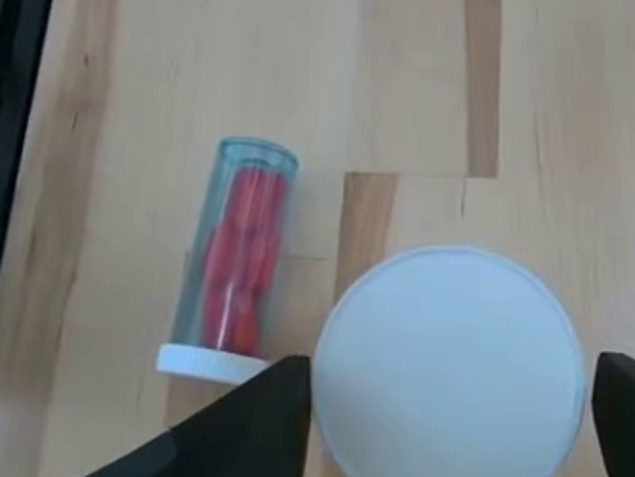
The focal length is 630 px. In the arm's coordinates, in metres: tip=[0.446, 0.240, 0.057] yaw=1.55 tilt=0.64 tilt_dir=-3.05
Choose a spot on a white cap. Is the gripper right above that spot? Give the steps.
White cap: at (445, 384)
Where the gripper would land: (456, 380)
Offset right in the picture ≈ -0.002 m
Offset up in the picture ≈ -0.002 m
Picture right, in the arm's axes = (cos(yaw), sin(yaw)) = (cos(1.55), sin(1.55)) = (0.021, 1.000)
Picture up, in the arm's axes = (-sin(yaw), cos(yaw)) = (-1.000, 0.021)
Move = offset right * picture right + offset up * picture up = -0.002 * (0.021, 1.000) + (-0.002) * (-1.000, 0.021) = (0.002, -0.002) m
Goal = tip + move = (0.446, 0.240) + (0.002, -0.002) = (0.448, 0.238) m
Distance to move = sqrt(0.002^2 + (-0.002)^2) = 0.003 m
Lined up (within 0.02 m)? 0.003 < 0.02, so yes
